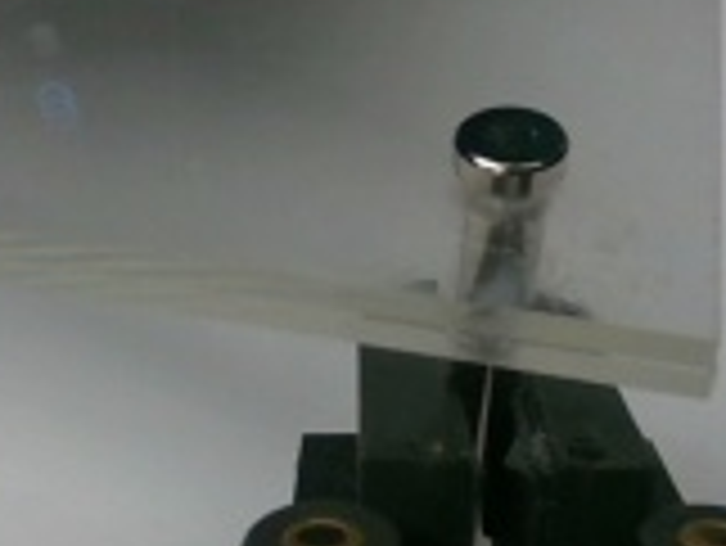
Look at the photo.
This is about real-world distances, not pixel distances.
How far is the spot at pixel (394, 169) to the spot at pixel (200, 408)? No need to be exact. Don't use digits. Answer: two inches
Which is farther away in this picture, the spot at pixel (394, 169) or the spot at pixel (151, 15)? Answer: the spot at pixel (151, 15)
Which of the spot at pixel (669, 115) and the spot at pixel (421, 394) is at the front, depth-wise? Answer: the spot at pixel (421, 394)
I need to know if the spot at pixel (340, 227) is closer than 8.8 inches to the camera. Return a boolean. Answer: true
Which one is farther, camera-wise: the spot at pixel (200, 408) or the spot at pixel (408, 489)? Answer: the spot at pixel (200, 408)
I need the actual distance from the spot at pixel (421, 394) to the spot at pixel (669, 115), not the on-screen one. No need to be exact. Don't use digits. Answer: four inches
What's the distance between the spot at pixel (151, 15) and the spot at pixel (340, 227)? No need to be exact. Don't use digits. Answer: three inches
